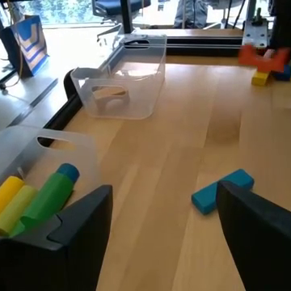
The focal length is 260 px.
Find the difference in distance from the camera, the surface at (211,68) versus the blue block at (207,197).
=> 0.260 meters
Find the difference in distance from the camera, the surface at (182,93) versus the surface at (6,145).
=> 0.171 meters
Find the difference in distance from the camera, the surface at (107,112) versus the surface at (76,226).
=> 0.393 meters
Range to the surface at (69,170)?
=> 0.322 meters
